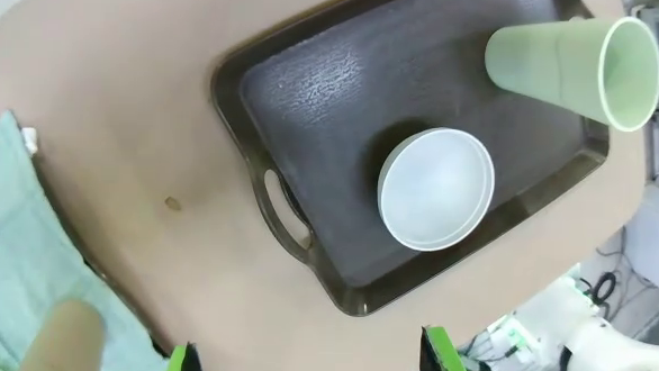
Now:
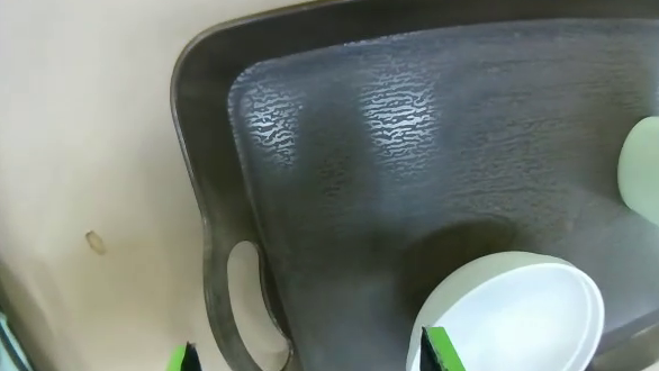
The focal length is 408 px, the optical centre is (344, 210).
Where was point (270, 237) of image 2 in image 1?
[282, 164]
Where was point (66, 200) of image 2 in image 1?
[148, 182]
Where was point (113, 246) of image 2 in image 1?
[185, 202]
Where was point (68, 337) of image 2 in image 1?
[161, 282]
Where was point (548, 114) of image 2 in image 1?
[422, 49]
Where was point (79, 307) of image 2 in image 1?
[167, 254]
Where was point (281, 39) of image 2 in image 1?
[262, 52]
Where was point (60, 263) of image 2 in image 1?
[149, 227]
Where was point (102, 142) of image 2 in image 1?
[166, 138]
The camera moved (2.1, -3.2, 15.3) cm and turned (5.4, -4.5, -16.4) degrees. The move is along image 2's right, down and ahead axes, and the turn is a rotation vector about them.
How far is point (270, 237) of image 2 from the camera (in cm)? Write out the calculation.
In image 1: (282, 164)
Lens distortion: small
With the camera's turn undone = (282, 164) rotated by (-5.4, 4.5, 16.4) degrees = (324, 192)
Shift in x = 324 − 270 = 54 px
Pixels from centre = 324 − 344 = -20 px
Depth = (focal length × move right − pixels from centre × move ahead) ÷ shift = (408 × 2.1 − (-20) × 15.3) ÷ 54 = (856.8 − (-306)) ÷ 54 = 1162.8 ÷ 54 = 21.5 cm
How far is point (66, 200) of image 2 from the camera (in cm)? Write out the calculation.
In image 1: (148, 182)
Lens distortion: too large to triangulate
Depth by eye ≈ 19.8 cm
